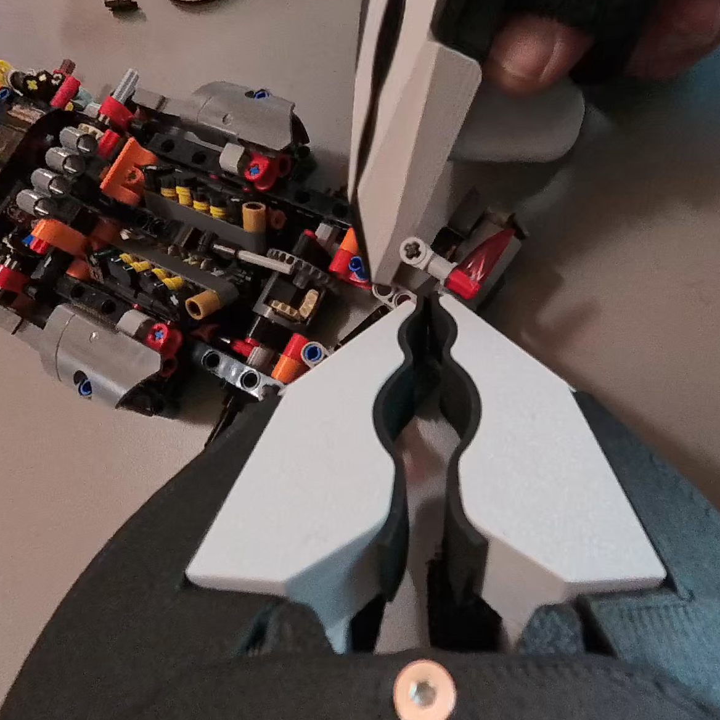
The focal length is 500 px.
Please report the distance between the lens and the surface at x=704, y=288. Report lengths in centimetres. That's 15.0 centimetres.
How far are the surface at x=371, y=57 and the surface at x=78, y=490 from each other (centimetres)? Straight line: 18.8 centimetres.
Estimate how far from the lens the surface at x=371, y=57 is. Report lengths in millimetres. Depth: 141 millimetres.
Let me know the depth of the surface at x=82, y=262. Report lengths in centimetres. Depth: 19.6 centimetres.
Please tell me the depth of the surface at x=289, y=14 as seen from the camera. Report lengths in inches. The camera is 9.4 inches from the surface at x=289, y=14.
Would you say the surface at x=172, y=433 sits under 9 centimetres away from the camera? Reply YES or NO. NO.
